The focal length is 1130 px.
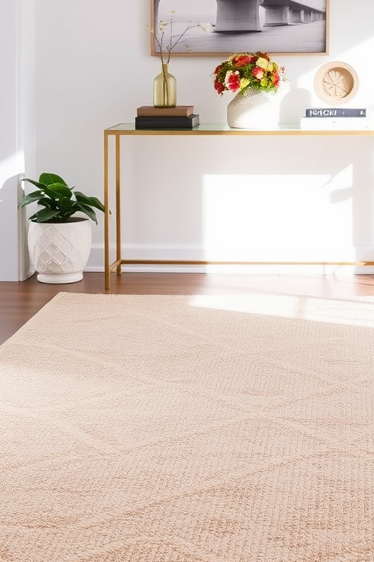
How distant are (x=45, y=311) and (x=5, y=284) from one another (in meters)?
0.70

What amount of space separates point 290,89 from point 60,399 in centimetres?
243

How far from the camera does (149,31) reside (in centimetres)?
538

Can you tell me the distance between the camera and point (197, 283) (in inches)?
207

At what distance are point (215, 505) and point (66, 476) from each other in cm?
42

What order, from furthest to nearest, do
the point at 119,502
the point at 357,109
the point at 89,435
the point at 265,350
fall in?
1. the point at 357,109
2. the point at 265,350
3. the point at 89,435
4. the point at 119,502

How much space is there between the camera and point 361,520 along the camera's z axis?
2546 millimetres

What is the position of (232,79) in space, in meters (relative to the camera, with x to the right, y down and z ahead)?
(0.20, -0.91, 5.03)

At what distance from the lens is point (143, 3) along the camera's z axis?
5366 millimetres

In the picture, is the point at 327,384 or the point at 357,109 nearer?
the point at 327,384

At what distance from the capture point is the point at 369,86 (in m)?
5.34

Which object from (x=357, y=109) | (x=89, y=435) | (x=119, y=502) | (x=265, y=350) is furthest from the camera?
(x=357, y=109)

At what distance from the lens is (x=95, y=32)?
17.8 feet

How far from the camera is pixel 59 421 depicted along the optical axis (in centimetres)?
329

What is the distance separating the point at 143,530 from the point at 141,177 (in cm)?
319

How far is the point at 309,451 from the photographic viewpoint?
9.83 feet

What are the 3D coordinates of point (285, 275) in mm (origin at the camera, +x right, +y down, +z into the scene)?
(474, -25, 5424)

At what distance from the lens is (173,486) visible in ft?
9.14

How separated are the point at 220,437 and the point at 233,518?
1.81 ft

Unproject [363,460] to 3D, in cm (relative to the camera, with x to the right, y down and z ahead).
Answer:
(45, 46, 293)

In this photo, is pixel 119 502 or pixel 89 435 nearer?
pixel 119 502

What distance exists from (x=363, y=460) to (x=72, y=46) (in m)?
3.16

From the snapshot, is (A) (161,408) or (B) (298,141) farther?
(B) (298,141)
